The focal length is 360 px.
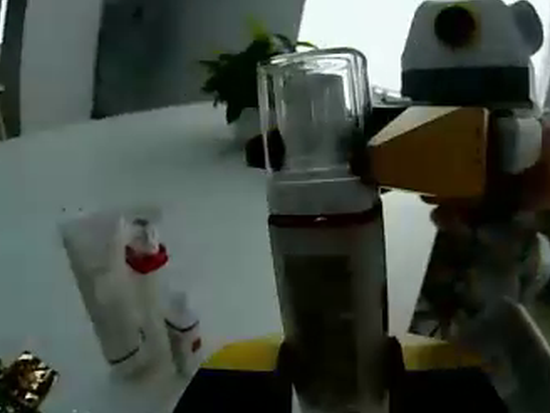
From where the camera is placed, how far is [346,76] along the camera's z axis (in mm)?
80

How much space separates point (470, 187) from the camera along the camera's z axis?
0.285 ft

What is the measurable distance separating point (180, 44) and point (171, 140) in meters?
2.034

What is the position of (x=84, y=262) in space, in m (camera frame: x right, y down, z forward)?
(-0.151, 0.045, 0.248)

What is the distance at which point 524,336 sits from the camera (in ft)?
0.740

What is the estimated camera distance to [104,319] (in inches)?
10.91

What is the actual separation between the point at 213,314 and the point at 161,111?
3.750ft

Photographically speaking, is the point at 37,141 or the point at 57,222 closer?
the point at 57,222

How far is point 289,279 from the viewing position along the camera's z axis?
0.093 metres

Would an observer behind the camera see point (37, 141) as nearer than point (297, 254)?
No

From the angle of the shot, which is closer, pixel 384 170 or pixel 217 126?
pixel 384 170

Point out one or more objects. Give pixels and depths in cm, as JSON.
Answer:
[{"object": "white tube", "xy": [104, 301], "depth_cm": 27.2}, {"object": "smaller white bottle", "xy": [183, 329], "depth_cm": 29.8}, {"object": "potted plant", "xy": [243, 74], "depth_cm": 97.6}]

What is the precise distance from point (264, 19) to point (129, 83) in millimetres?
1474

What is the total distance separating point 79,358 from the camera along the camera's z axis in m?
0.326

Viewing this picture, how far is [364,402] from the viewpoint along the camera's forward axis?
3.83 inches

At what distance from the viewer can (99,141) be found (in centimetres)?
96.1

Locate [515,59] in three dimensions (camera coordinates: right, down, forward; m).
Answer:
(0.119, -0.073, 0.137)

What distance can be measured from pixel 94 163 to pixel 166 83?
7.564 feet
